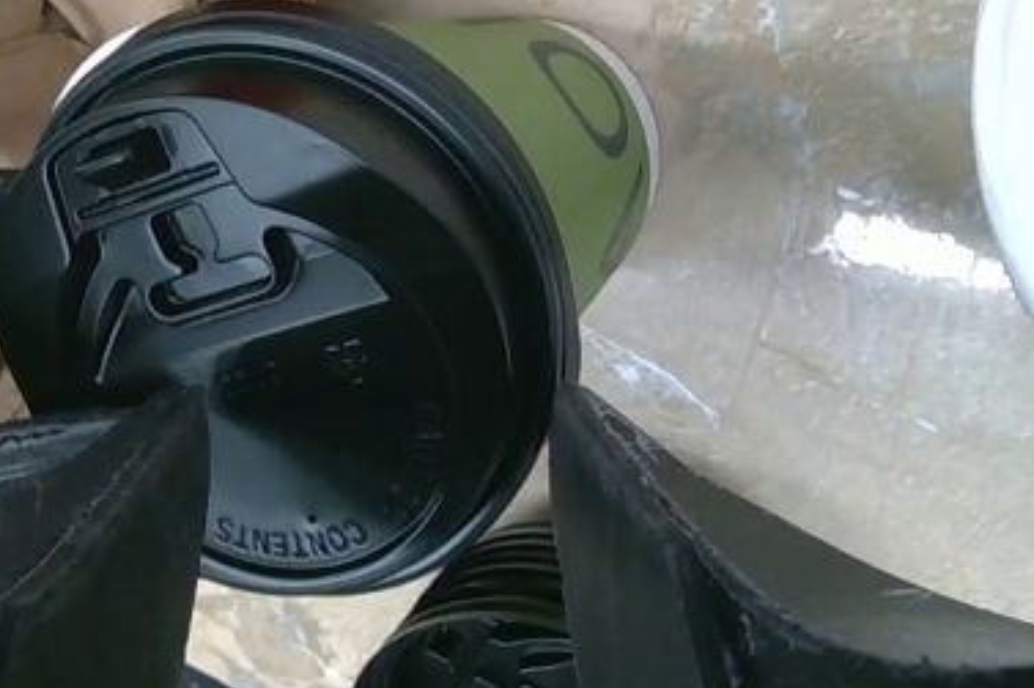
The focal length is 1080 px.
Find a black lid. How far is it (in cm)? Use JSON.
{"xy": [242, 226], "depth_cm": 14.0}
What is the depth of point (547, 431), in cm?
14.6
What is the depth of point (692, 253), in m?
0.238
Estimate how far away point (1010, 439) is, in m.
0.213
